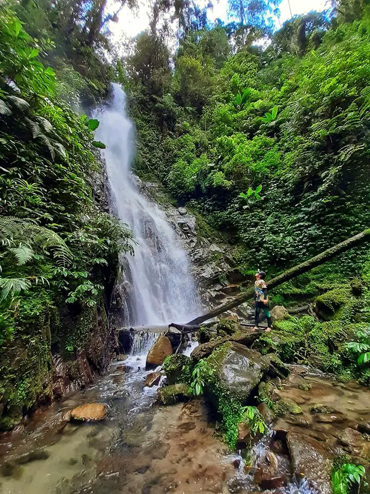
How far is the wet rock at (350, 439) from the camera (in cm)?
235.5
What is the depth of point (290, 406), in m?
2.910
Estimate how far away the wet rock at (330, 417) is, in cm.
273.0
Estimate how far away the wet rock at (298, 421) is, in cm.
271.3
